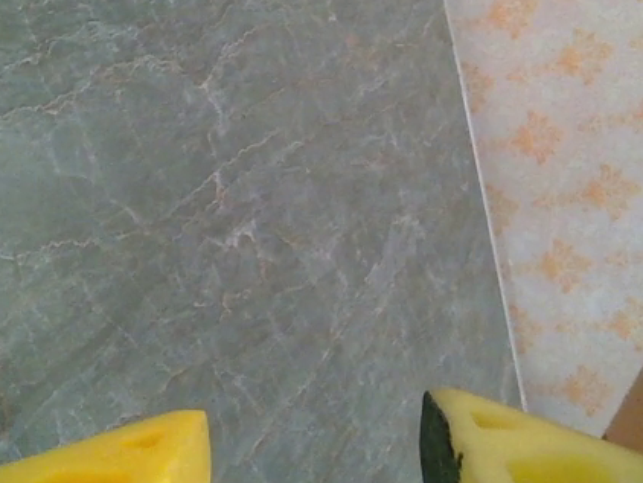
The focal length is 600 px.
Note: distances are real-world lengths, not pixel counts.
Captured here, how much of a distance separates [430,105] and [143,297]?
34.2 centimetres

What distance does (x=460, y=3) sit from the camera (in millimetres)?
656

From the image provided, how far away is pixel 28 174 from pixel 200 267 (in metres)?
0.088

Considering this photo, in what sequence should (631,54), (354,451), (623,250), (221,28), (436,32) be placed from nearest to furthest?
(221,28) < (354,451) < (436,32) < (631,54) < (623,250)

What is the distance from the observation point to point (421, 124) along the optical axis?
1.604ft

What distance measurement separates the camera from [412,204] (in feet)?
1.499

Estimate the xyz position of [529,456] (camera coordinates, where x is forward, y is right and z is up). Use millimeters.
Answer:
(74, 25, -25)

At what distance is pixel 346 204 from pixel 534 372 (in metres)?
0.423

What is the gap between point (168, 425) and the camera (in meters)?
0.082

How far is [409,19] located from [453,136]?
11.4 centimetres

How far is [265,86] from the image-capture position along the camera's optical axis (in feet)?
1.064

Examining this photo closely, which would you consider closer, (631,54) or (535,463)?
(535,463)

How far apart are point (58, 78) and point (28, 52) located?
14mm

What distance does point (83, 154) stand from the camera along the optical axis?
22.6 cm

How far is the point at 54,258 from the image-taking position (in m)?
0.212

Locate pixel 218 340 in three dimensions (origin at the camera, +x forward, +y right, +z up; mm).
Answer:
(275, -47, -45)

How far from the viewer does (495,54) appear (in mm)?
646

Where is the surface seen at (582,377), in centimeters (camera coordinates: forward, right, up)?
(66.7, 28.4, -14.7)

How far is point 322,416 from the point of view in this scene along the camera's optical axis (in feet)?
1.094

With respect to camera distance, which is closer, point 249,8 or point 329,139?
point 249,8

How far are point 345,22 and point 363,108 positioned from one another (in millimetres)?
61

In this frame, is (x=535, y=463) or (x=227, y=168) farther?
(x=227, y=168)

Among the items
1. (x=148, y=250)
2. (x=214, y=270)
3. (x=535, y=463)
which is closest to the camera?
(x=535, y=463)
